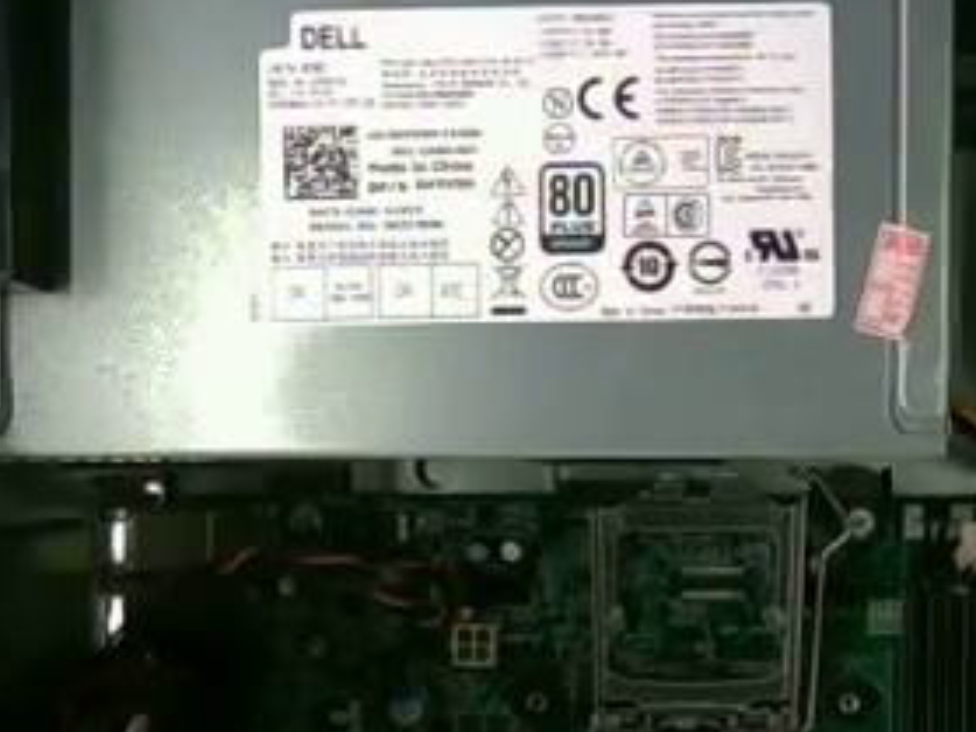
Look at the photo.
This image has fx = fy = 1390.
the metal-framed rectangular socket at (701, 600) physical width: 50 mm
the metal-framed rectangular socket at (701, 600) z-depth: 331 mm
